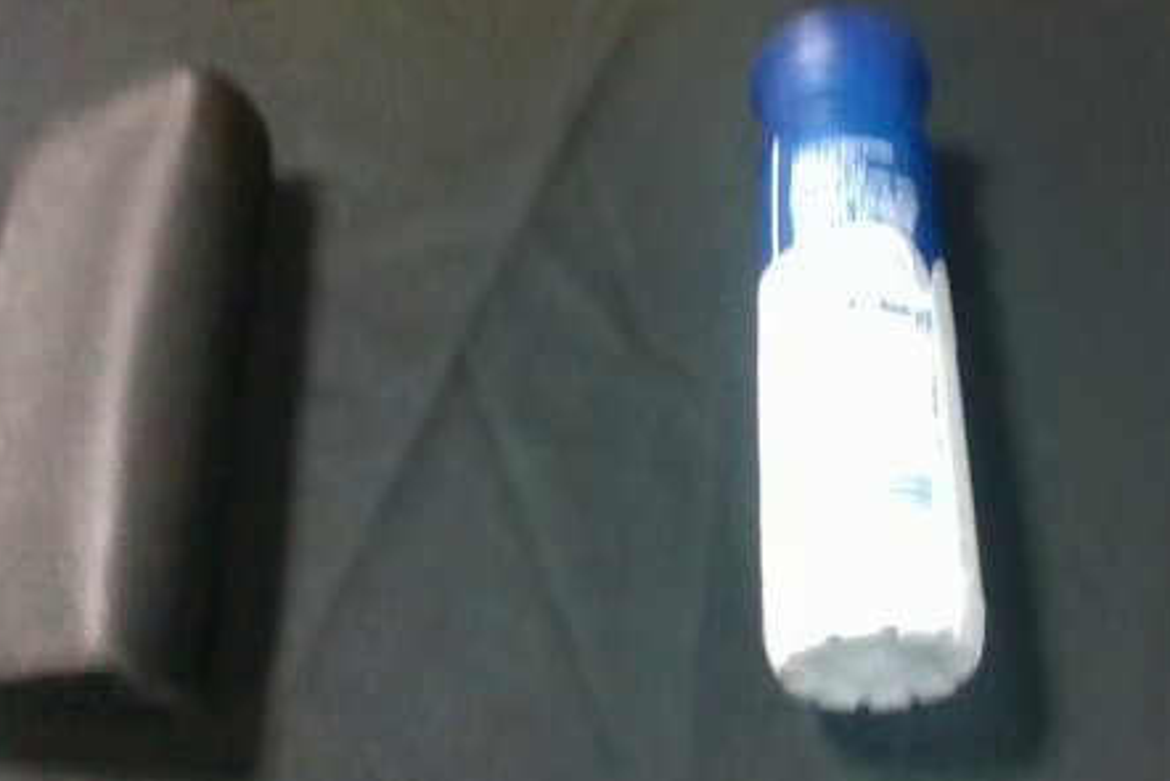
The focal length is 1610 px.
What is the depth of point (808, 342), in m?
0.383
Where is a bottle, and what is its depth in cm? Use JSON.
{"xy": [866, 509], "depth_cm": 35.9}
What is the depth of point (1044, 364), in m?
0.434
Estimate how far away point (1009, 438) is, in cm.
42.4
